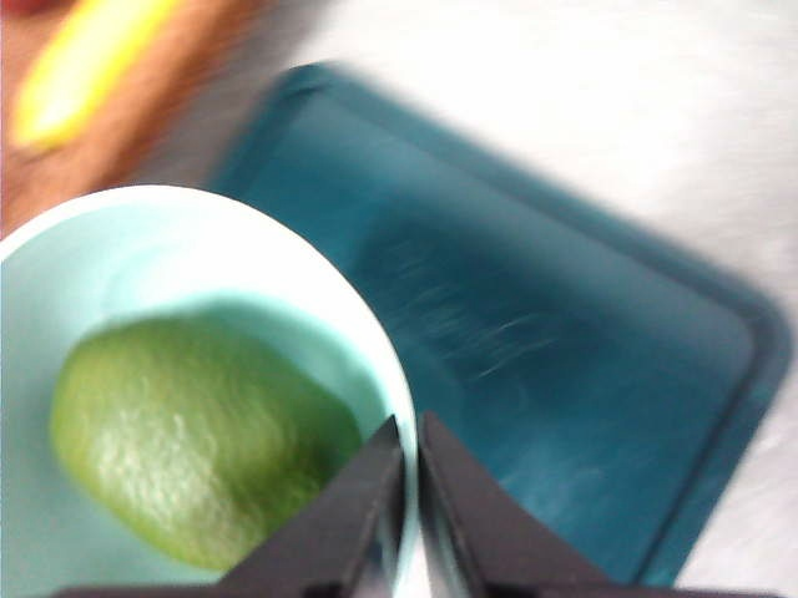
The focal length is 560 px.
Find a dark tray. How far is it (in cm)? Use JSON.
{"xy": [605, 368], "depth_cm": 24.4}
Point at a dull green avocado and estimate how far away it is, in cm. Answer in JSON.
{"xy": [183, 424], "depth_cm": 12.8}
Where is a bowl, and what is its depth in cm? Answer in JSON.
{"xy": [122, 254], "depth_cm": 13.7}
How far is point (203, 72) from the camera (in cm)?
27.8
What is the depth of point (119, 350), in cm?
13.7
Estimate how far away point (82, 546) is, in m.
0.149
